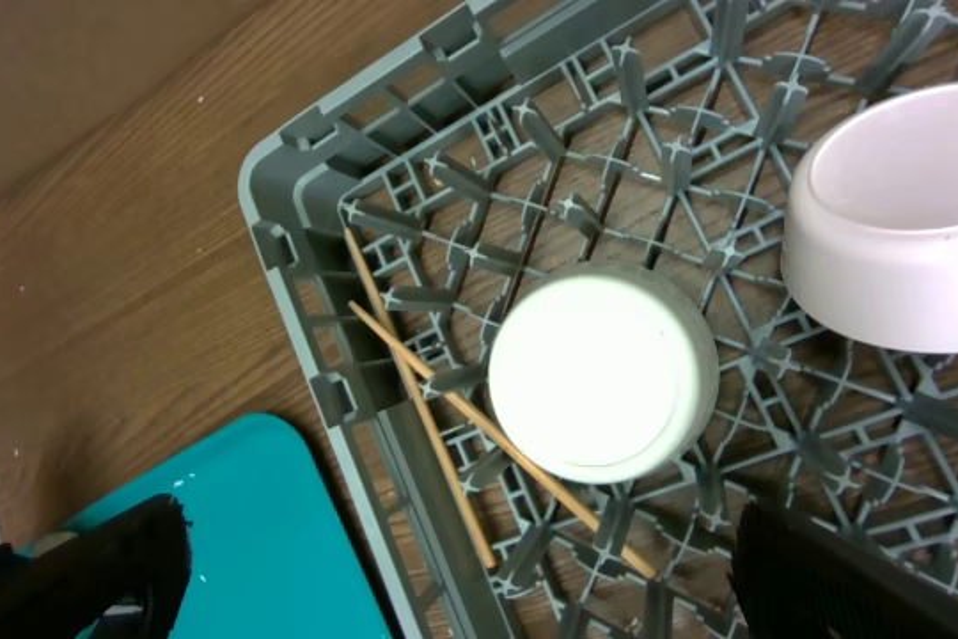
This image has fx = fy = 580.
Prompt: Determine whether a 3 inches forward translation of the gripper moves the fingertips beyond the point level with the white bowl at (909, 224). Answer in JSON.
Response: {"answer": false}

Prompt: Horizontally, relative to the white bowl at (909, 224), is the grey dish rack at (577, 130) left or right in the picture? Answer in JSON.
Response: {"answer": "left"}

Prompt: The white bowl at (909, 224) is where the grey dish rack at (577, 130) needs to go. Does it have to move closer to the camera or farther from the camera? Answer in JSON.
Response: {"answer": "closer"}

